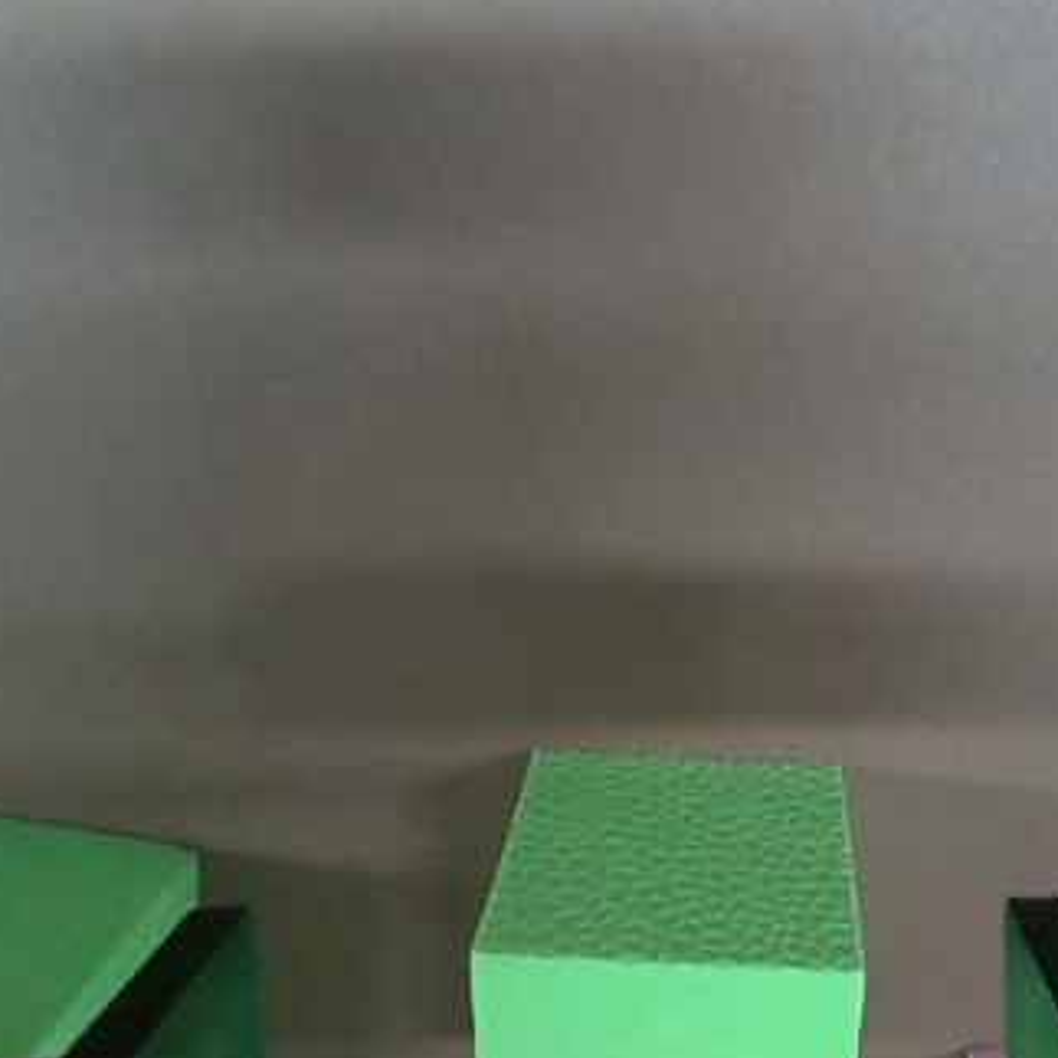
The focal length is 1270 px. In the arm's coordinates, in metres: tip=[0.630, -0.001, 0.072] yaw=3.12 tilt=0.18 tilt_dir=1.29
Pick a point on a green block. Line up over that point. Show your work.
Green block: at (669, 935)
Spot straight below the gripper: (675, 652)
Offset right in the picture ~ 0.002 m
Offset up in the picture ~ -0.026 m
Picture right, in the arm's axes = (cos(yaw), sin(yaw)) = (cos(3.12), sin(3.12)) = (-1.000, 0.022)
Picture up, in the arm's axes = (-sin(yaw), cos(yaw)) = (-0.022, -1.000)
Move = offset right * picture right + offset up * picture up = 0.002 * (-1.000, 0.022) + (-0.026) * (-0.022, -1.000) = (-0.001, 0.026) m
Target = tip + move = (0.630, -0.001) + (-0.001, 0.026) = (0.629, 0.025) m
Distance to move = sqrt((-0.001)**2 + 0.026**2) = 0.026 m
Lined up before the move (within 0.02 m)? 0.026 >= 0.02, so no
